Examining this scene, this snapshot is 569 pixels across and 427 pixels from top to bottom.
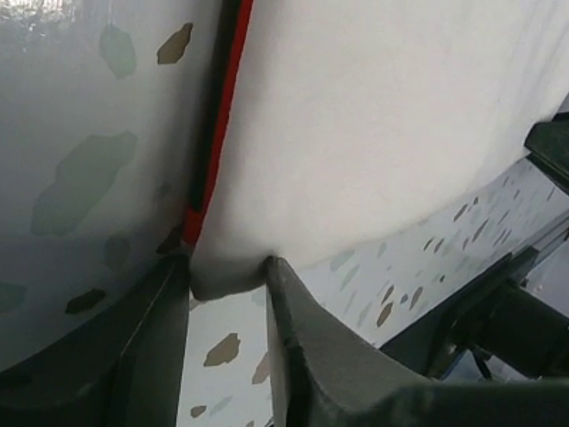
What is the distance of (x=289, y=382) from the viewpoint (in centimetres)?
7.7

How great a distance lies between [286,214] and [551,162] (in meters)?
0.196

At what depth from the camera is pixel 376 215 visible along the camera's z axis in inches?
7.44

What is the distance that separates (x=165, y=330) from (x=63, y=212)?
3.2 centimetres

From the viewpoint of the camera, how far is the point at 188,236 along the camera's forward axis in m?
0.147

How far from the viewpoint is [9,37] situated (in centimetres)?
8.5

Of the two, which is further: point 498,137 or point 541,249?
point 541,249

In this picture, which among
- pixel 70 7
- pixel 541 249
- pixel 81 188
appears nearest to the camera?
pixel 70 7

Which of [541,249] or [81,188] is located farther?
[541,249]

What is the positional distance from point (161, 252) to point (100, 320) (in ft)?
0.155

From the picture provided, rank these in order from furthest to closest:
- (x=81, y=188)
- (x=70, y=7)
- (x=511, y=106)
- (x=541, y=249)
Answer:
1. (x=541, y=249)
2. (x=511, y=106)
3. (x=81, y=188)
4. (x=70, y=7)

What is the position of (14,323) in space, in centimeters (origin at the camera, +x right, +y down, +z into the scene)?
(-5.9, 2.4, 11.9)

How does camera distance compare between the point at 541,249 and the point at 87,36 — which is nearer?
the point at 87,36

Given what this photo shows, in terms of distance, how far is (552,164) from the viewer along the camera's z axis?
0.947 ft

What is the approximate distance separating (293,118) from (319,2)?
0.028 m

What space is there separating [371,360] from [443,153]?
0.132 metres

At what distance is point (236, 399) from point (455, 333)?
0.911 ft

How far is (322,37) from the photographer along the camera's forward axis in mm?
120

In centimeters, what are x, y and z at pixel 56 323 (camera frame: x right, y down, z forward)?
(-5.3, 2.6, 12.8)

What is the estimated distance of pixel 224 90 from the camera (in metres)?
0.123

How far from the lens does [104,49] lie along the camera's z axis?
9.8 cm

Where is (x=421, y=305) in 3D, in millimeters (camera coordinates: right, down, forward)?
(91, 60, 379)

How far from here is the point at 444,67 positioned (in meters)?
0.167
